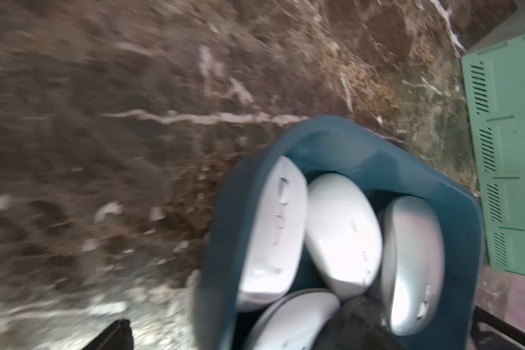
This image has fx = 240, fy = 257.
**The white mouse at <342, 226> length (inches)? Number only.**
3.7

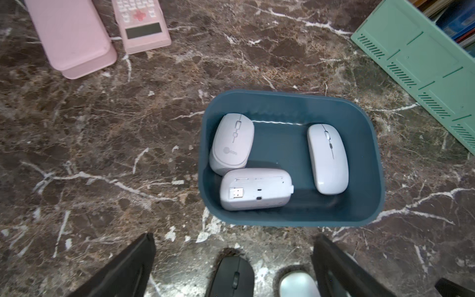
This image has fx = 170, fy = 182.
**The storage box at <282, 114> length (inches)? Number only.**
9.6

